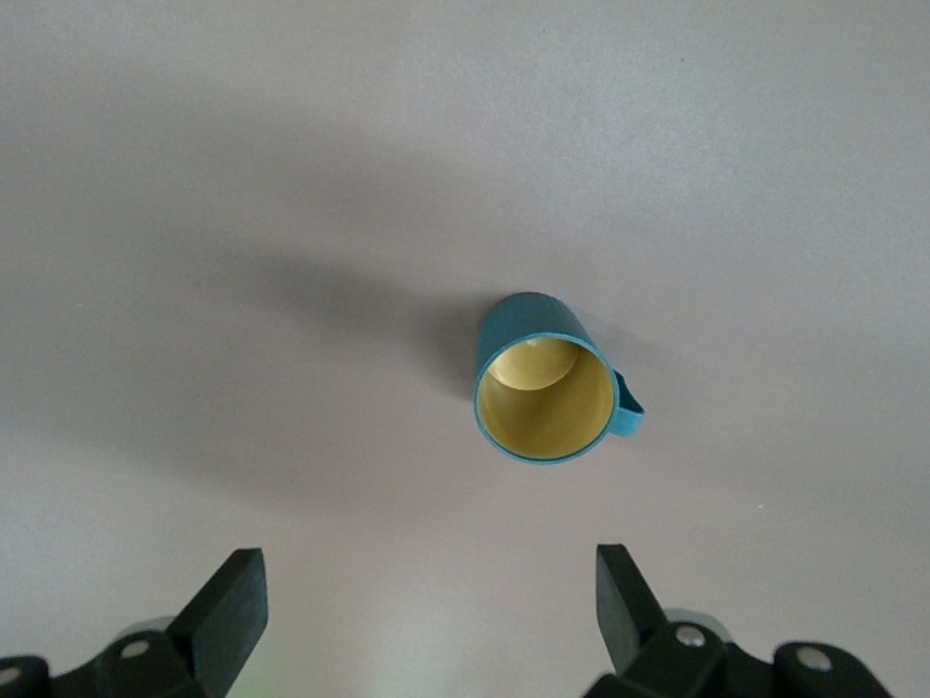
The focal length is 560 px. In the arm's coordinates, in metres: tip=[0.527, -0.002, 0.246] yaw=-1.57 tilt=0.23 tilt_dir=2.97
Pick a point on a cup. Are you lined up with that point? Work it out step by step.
Cup: at (550, 396)
Going straight down, the gripper lands at: (463, 319)
Error right in the image ≈ 0.061 m
Error up in the image ≈ -0.050 m
Image right, in the arm's axes = (cos(yaw), sin(yaw)) = (cos(-1.57), sin(-1.57)) = (0.001, -1.000)
Image up, in the arm's axes = (-sin(yaw), cos(yaw)) = (1.000, 0.001)
Move = error right * image right + error up * image up = 0.061 * (0.001, -1.000) + (-0.050) * (1.000, 0.001) = (-0.050, -0.061) m
Target = tip + move = (0.527, -0.002) + (-0.050, -0.061) = (0.477, -0.063) m
Length of the move = sqrt((-0.050)^2 + (-0.061)^2) = 0.079 m
Lined up (within 0.02 m)? 0.079 >= 0.02, so no
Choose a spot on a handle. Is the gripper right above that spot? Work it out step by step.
Handle: at (628, 415)
Going straight down, the gripper lands at: (463, 319)
Error right in the image ≈ 0.100 m
Error up in the image ≈ -0.037 m
Image right, in the arm's axes = (cos(yaw), sin(yaw)) = (cos(-1.57), sin(-1.57)) = (0.001, -1.000)
Image up, in the arm's axes = (-sin(yaw), cos(yaw)) = (1.000, 0.001)
Move = error right * image right + error up * image up = 0.100 * (0.001, -1.000) + (-0.037) * (1.000, 0.001) = (-0.037, -0.100) m
Target = tip + move = (0.527, -0.002) + (-0.037, -0.100) = (0.490, -0.102) m
Length of the move = sqrt((-0.037)^2 + (-0.100)^2) = 0.107 m
Lined up (within 0.02 m)? 0.107 >= 0.02, so no
